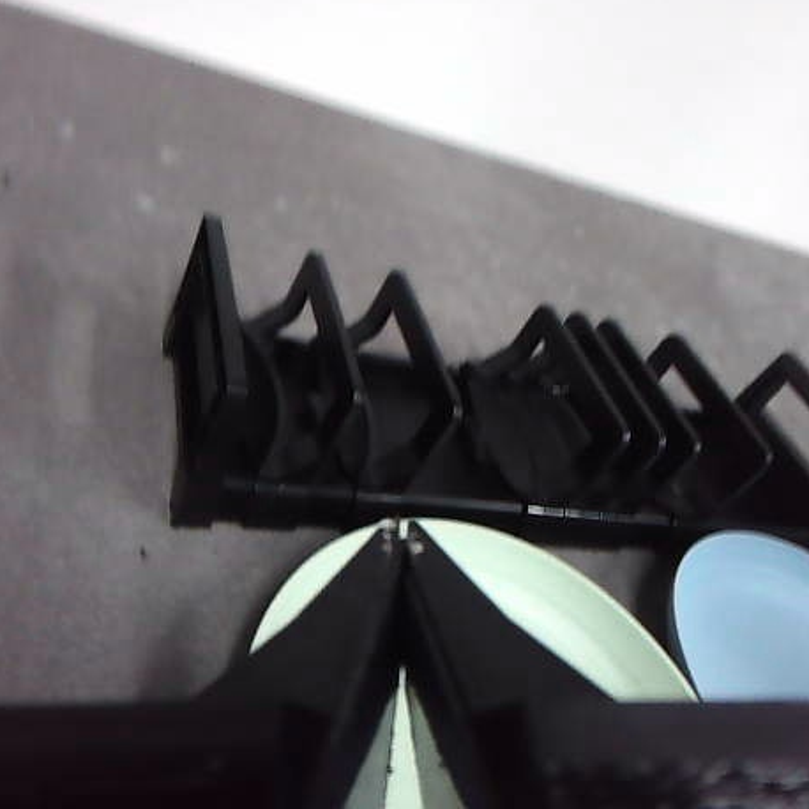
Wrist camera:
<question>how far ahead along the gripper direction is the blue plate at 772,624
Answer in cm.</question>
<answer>Around 25.1 cm to go.</answer>
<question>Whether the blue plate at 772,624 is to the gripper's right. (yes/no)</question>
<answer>yes</answer>
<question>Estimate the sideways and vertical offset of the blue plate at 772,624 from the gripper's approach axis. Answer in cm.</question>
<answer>You'd move 20.3 cm right and 20.4 cm down.</answer>
